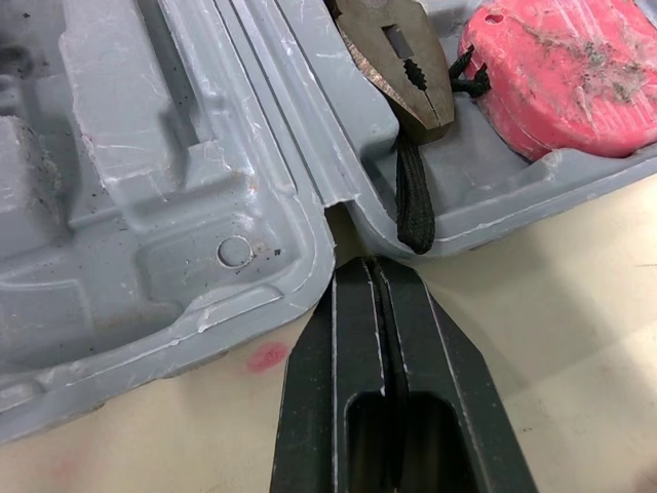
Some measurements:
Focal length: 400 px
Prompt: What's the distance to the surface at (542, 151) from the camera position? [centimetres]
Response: 10.7 centimetres

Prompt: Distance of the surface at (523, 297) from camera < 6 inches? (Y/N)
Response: Y

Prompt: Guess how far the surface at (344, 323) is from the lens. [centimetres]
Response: 7.4 centimetres

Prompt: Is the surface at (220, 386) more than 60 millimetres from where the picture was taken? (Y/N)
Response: Y

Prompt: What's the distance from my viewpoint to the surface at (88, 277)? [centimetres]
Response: 8.8 centimetres

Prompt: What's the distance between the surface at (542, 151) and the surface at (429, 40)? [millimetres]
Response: 43 millimetres

